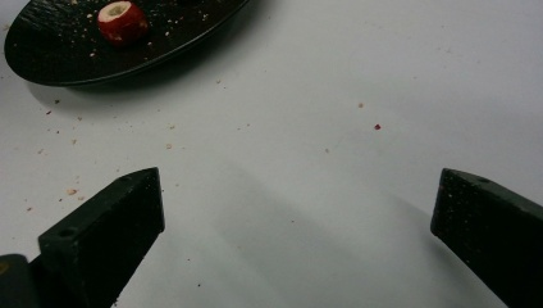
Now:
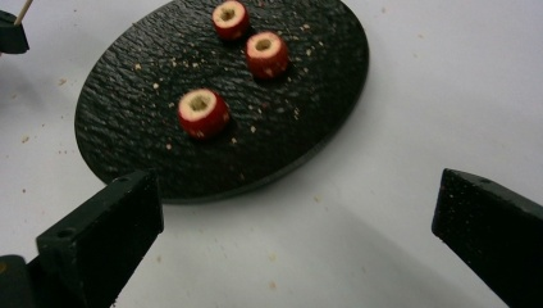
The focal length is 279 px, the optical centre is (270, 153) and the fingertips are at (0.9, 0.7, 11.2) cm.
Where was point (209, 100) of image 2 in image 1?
[125, 7]
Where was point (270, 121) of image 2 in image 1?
[183, 27]
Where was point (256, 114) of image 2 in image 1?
[172, 24]
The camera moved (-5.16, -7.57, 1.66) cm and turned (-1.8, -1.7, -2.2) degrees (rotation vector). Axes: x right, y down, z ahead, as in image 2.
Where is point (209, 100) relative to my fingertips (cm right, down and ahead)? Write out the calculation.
In image 1: (125, 7)
Lens distortion: small
With the camera's turn undone = (125, 7) rotated by (1.8, 1.7, 2.2) degrees = (139, -7)
Shift in y = -7 - 100 = -107 px
Pixels from centre = -7 - 153 = -160 px
Depth = (focal length × move down - pixels from centre × move ahead) / shift = (279 × (-7.57) - (-160) × 1.66) / (-107) = (-2112.03 - (-265.6)) / (-107) = -1846.43 / (-107) = 17.3 cm
Right of the camera = (x - centre x) × depth / focal length = (209 - 270) × 17.3 / 279 = -3.8 cm
Down from the camera = (y - centre y) × depth / focal length = (100 - 153) × 17.3 / 279 = -3.3 cm
From the fingertips = (right, down, depth) - fingertips = (-3.8, -3.3, 17.3) - (0.9, 0.7, 11.2) = (-4.7, -4.0, 6.1) cm
Between the fingers? no
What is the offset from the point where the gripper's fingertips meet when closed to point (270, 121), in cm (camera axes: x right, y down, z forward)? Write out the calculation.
In image 1: (183, 27)
Lens distortion: small
With the camera's turn undone = (183, 27) rotated by (1.8, 1.7, 2.2) degrees = (196, 14)
Shift in y = 14 - 121 = -107 px
Pixels from centre = 14 - 153 = -139 px
Depth = (focal length × move down - pixels from centre × move ahead) / shift = (279 × (-7.57) - (-139) × 1.66) / (-107) = (-2112.03 - (-230.74)) / (-107) = -1881.29 / (-107) = 17.6 cm
Right of the camera = (x - centre x) × depth / focal length = (270 - 270) × 17.6 / 279 = 0.0 cm
Down from the camera = (y - centre y) × depth / focal length = (121 - 153) × 17.6 / 279 = -2.0 cm
From the fingertips = (right, down, depth) - fingertips = (0.0, -2.0, 17.6) - (0.9, 0.7, 11.2) = (-0.9, -2.7, 6.4) cm
Between the fingers? no
